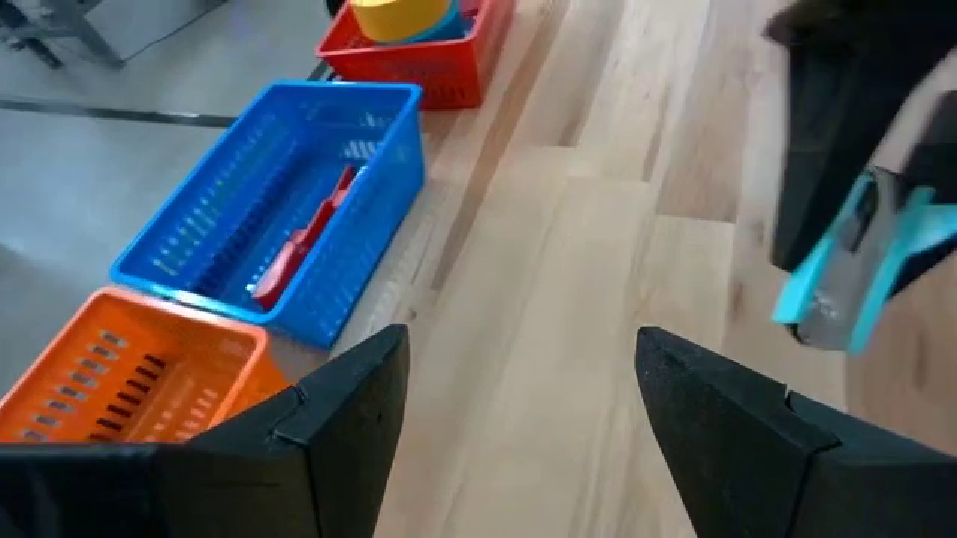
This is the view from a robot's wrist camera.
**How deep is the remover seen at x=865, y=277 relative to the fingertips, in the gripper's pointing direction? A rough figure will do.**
3 centimetres.

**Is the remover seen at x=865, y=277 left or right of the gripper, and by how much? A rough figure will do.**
Right 10 centimetres.

